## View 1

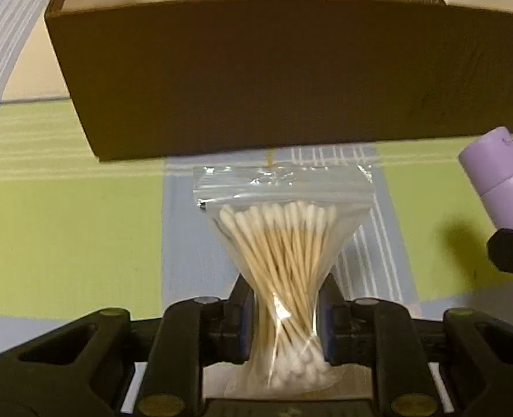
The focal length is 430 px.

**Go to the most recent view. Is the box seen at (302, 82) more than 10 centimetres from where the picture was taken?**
Yes.

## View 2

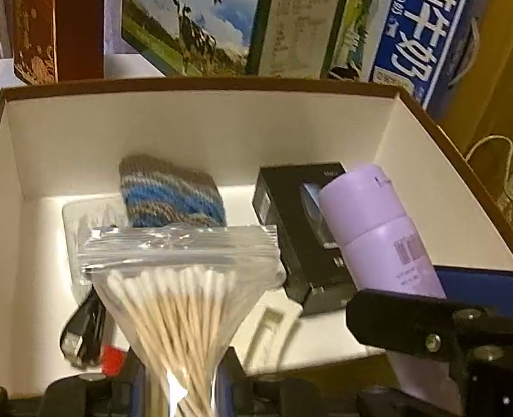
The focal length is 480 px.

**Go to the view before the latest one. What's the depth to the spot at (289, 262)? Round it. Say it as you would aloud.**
Fifteen centimetres.

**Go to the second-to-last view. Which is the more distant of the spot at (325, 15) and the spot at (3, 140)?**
The spot at (3, 140).

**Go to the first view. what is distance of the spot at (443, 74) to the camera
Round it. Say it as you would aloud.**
Twenty-four centimetres.

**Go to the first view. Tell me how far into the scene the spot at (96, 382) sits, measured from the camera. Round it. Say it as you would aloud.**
Seven centimetres.

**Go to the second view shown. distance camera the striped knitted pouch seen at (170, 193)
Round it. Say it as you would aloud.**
Thirty-six centimetres.

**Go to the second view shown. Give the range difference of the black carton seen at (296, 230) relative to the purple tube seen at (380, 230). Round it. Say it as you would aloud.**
Twenty centimetres.

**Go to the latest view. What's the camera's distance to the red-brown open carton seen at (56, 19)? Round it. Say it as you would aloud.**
Forty-two centimetres.

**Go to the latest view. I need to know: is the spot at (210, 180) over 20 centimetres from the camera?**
Yes.

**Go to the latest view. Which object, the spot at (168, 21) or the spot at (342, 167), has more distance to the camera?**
The spot at (168, 21).

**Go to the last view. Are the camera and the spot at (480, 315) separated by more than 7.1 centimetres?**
Yes.

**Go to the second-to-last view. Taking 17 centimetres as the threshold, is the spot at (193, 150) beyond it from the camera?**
Yes.

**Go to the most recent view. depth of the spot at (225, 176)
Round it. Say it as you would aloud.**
Forty-three centimetres.

